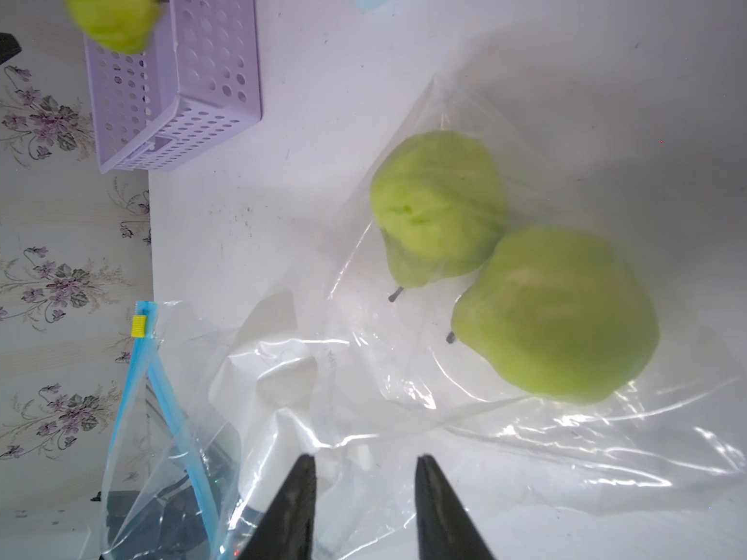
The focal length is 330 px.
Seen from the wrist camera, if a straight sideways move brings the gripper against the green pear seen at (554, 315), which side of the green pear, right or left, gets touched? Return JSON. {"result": "left"}
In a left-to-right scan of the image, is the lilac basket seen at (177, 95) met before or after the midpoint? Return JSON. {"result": "before"}
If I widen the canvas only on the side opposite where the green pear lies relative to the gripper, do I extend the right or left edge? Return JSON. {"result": "left"}
